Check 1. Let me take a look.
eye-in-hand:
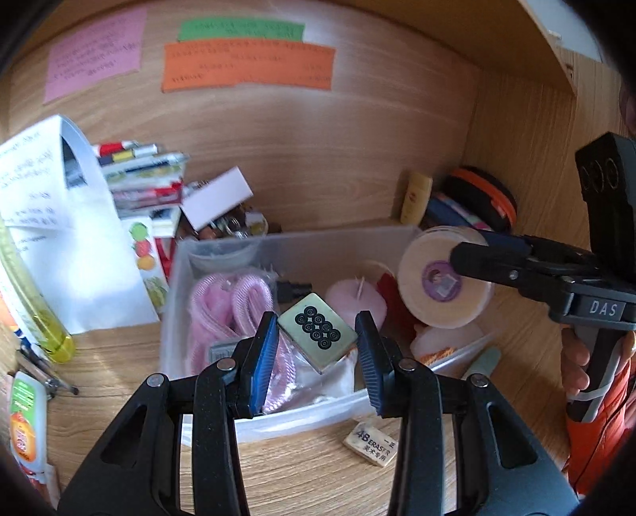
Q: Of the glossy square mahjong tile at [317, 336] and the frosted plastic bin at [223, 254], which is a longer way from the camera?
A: the frosted plastic bin
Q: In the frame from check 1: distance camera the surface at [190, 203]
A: 8.5 inches
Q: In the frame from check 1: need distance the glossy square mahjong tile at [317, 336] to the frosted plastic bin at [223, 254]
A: 5.8 inches
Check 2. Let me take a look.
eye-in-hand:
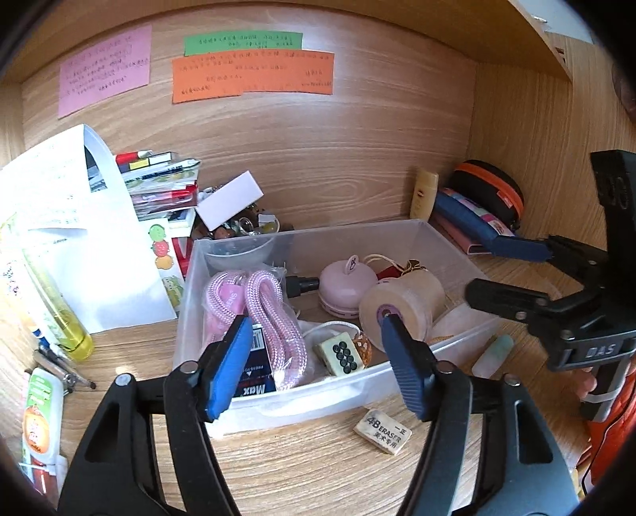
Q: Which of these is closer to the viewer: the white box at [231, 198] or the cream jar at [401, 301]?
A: the cream jar
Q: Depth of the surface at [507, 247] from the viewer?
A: 6.6 inches
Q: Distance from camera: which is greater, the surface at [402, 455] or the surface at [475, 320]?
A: the surface at [475, 320]
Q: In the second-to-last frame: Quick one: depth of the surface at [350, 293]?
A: 8.5 inches
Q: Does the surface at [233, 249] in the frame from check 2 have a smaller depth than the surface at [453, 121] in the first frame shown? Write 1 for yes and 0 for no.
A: 1
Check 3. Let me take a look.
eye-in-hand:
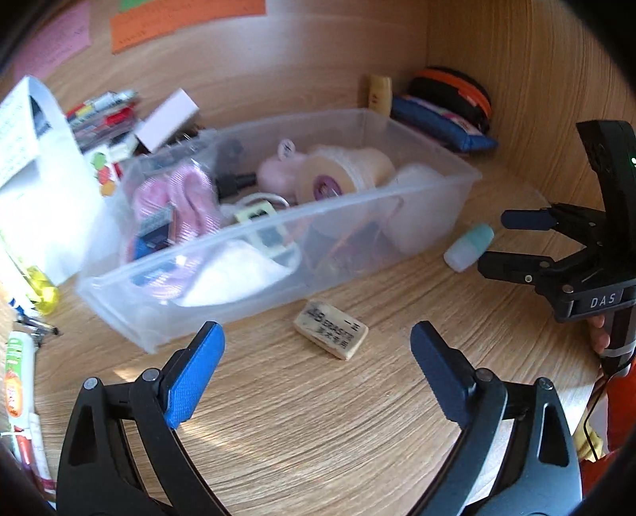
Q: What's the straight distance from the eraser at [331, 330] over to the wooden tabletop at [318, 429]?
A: 2.3 inches
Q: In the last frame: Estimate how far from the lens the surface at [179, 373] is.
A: 2.7 inches
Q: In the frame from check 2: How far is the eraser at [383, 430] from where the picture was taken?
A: 5.6 inches
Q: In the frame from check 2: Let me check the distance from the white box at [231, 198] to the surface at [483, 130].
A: 18.8 inches
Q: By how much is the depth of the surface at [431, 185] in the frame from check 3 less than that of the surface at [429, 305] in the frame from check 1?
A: 0.8 inches
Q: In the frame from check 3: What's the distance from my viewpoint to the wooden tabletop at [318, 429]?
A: 4.2 inches
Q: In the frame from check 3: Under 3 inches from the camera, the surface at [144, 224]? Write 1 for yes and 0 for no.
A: 0
